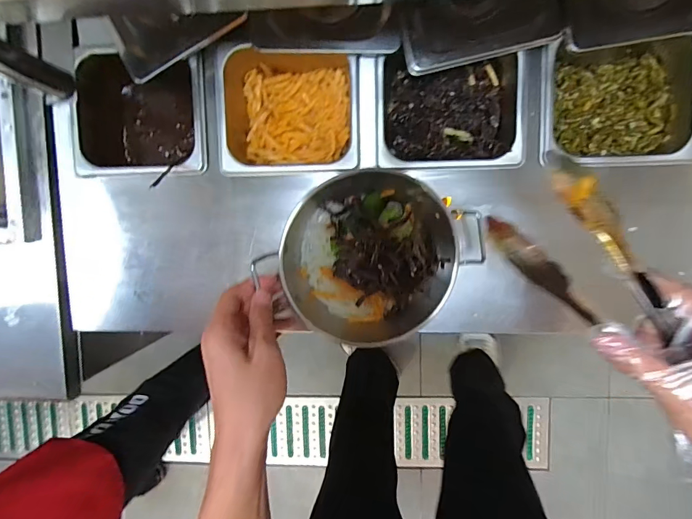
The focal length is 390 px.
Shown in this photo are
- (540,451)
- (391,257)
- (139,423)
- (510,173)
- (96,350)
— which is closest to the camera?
(391,257)

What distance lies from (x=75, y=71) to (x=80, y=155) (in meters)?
0.10

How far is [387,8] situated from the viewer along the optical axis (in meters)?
0.44

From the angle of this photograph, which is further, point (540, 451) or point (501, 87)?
point (540, 451)

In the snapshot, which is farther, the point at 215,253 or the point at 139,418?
the point at 139,418

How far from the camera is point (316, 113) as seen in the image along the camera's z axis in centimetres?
51.6

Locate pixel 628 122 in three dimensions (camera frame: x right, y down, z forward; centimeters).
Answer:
(35.2, -17.1, 49.0)

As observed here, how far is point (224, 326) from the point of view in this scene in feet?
1.11

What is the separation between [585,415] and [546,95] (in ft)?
3.82

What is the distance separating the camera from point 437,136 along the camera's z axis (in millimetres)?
499

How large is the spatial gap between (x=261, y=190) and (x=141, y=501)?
144.9 cm

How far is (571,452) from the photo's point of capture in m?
1.24

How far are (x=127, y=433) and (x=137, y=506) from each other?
2.766 ft

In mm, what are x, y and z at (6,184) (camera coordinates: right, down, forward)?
(-444, -98, 514)

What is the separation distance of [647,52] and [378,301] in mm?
446

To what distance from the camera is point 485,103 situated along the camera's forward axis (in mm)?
500

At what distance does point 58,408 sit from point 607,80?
1.86 metres

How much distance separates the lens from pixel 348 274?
0.43 meters

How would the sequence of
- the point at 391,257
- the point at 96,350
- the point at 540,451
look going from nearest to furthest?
the point at 391,257
the point at 96,350
the point at 540,451

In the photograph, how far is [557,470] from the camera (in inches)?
49.45

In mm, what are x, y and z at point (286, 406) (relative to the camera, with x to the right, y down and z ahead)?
(-203, 501, 1337)

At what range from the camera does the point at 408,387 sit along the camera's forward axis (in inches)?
50.41

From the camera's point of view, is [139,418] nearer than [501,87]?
No
